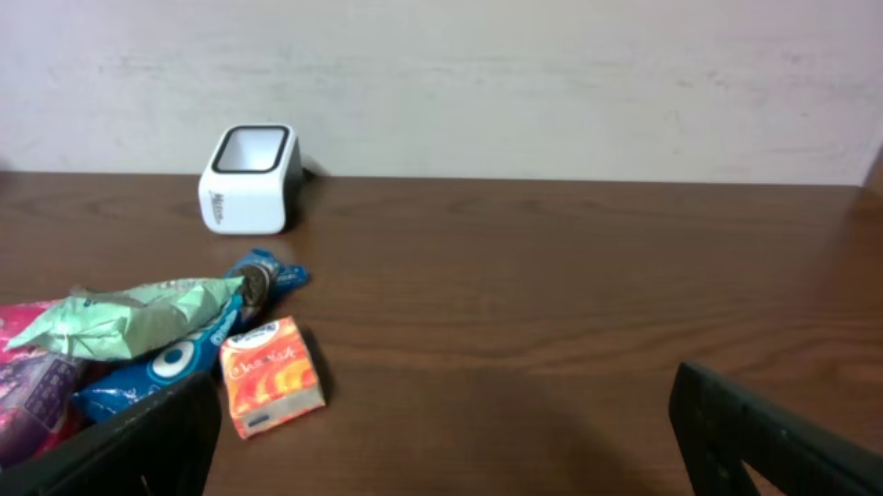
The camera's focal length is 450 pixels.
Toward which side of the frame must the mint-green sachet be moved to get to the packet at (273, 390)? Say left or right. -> right
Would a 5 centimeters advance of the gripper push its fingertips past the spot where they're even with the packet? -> no
